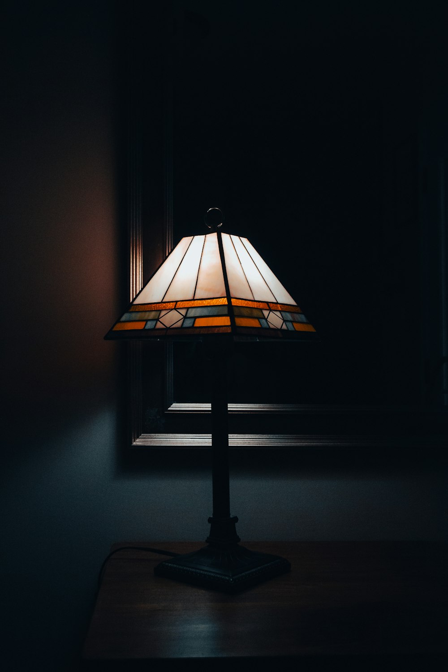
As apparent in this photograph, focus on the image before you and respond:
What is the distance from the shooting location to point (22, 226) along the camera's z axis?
1044 mm

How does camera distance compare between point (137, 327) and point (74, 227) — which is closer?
point (137, 327)

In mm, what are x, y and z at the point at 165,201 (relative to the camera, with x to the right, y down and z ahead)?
(-131, -305, 1107)

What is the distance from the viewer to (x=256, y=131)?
1120mm

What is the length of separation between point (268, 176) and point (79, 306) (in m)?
0.52

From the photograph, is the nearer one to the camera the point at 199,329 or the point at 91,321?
the point at 199,329

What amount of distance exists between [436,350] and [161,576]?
753 mm

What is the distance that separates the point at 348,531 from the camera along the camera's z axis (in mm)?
1083

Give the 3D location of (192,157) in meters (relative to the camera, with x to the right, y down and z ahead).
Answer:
(-0.07, -0.41, 1.12)

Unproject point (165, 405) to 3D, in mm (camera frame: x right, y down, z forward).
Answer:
(-128, 153, 1084)

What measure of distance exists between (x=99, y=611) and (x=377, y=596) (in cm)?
41

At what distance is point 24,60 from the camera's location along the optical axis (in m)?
1.06

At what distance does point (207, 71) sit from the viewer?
3.68 feet

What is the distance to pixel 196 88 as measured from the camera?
3.67ft

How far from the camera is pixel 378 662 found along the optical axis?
589mm

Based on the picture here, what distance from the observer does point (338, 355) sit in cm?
110

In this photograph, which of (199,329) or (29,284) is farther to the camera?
(29,284)

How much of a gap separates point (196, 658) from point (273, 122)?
3.41ft

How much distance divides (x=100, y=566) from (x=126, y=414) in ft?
1.08

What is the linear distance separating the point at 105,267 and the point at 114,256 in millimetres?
34

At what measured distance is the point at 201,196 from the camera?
3.67 feet
